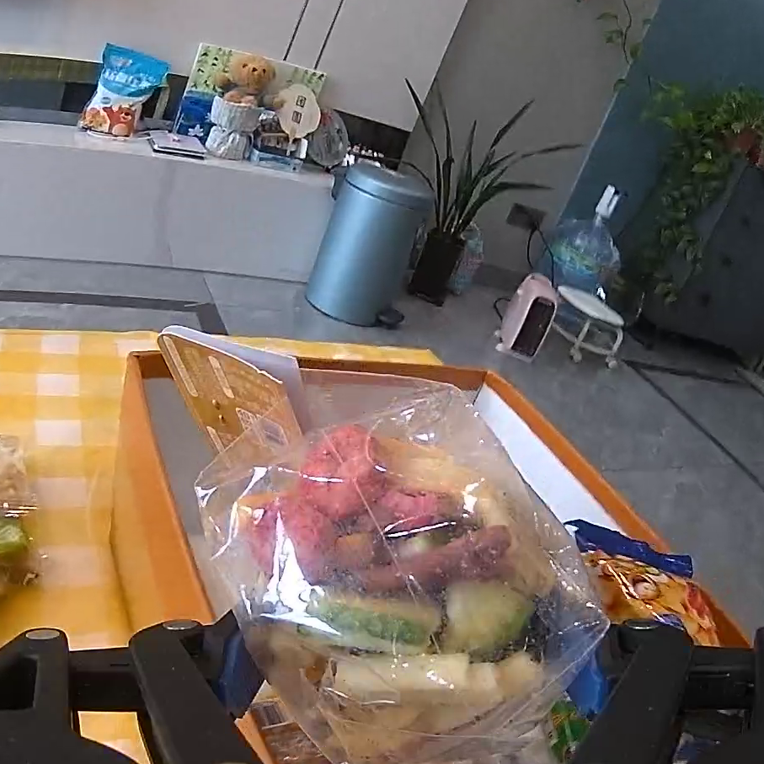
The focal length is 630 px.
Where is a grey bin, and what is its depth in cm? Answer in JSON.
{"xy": [382, 205], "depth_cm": 147.0}
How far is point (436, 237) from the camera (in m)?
1.885
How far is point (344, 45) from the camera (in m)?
1.539
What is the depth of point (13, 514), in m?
0.234
